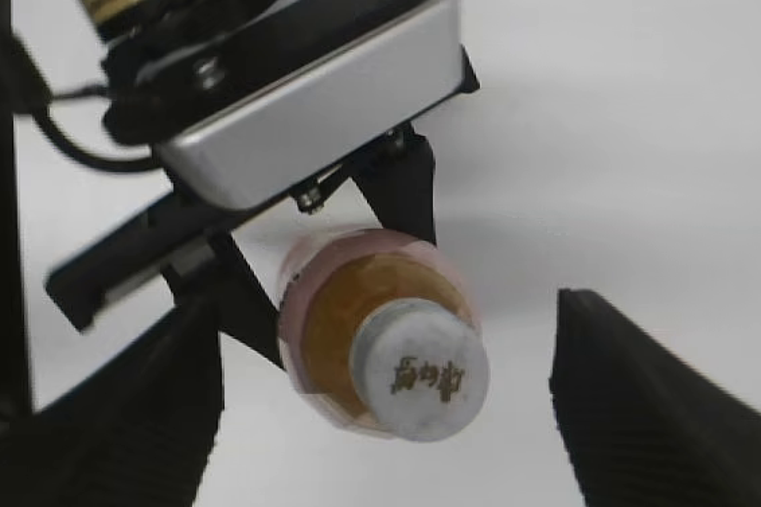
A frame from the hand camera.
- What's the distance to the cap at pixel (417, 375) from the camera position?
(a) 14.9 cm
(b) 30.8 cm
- (a) 14.9 cm
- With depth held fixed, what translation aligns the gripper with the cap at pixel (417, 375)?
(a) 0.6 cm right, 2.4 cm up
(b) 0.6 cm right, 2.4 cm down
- (b) 0.6 cm right, 2.4 cm down
